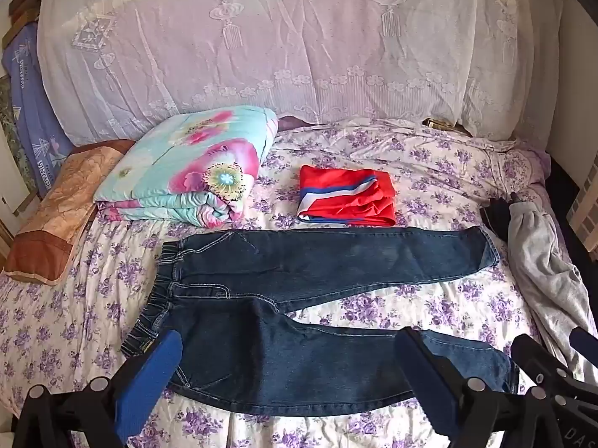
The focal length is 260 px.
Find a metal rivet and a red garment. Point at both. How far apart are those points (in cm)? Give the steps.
Metal rivet: pixel (473, 383), depth ≈ 6.0 cm
Red garment: pixel (335, 195), depth ≈ 56.9 cm
Gap across the image ≈ 18.9 cm
Depth gap = 56.9 - 6.0 = 50.9 cm
Distance = √(gap across the image² + depth gap²) = √(18.9² + 50.9²) = 54.3 cm
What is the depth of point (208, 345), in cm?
37.2
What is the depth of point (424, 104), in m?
0.577
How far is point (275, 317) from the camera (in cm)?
38.6
